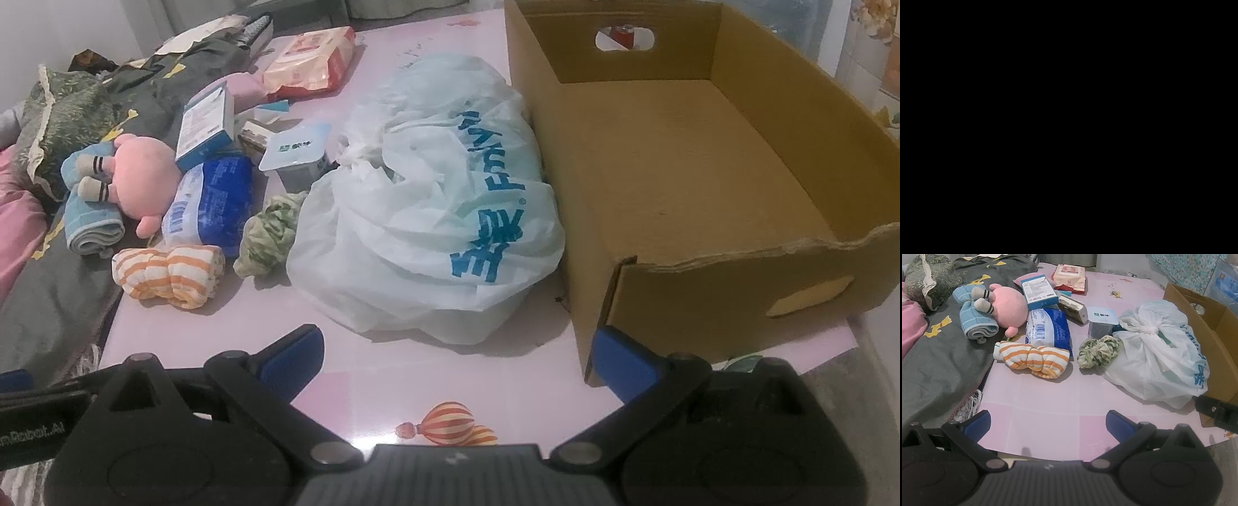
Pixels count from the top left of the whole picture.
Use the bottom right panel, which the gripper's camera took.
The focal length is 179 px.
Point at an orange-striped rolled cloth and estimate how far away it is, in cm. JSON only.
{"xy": [1033, 359], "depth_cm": 28.6}
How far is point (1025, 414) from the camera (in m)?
0.266
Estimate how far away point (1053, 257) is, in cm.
217.6
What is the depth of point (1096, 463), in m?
0.060
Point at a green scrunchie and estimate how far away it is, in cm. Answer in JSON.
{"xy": [1097, 353], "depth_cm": 28.5}
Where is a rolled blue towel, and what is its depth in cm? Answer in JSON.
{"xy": [975, 319], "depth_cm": 29.6}
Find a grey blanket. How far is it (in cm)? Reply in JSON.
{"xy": [934, 362], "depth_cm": 25.7}
